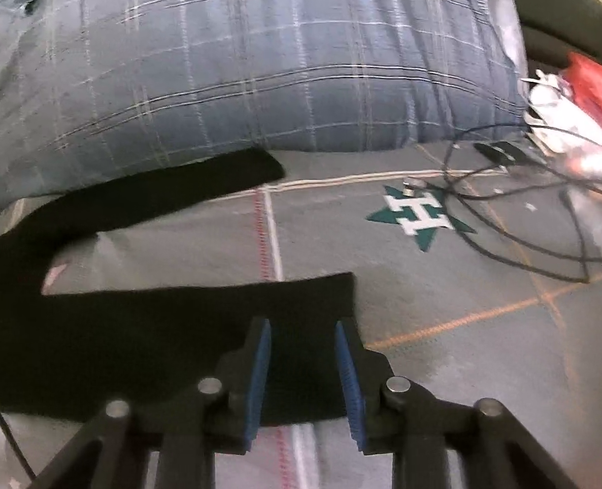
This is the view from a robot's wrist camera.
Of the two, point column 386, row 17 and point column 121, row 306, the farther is point column 386, row 17.
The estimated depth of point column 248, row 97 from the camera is 38.8 centimetres.
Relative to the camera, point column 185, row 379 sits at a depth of 17.7 centimetres.
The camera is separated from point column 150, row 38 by 33.0 centimetres.
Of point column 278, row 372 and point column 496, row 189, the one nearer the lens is point column 278, row 372.
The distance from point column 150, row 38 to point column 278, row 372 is 44.2 centimetres.
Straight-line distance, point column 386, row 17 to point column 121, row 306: 47.8 centimetres.
